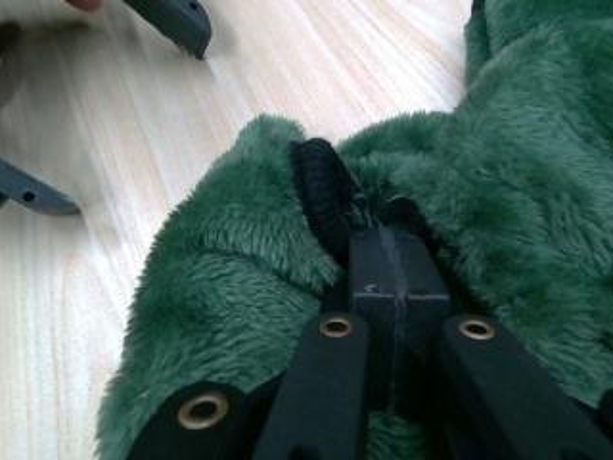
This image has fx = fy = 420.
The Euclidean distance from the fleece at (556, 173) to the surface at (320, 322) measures 7 cm.
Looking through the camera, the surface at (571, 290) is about 8 cm away.
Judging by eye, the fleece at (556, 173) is 10 cm from the camera.
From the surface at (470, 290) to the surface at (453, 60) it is 10 cm.
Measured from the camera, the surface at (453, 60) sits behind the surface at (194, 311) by 7 cm.
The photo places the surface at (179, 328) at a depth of 9 cm.
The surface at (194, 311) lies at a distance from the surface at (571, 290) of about 7 cm.
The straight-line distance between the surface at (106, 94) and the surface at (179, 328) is 14 cm.
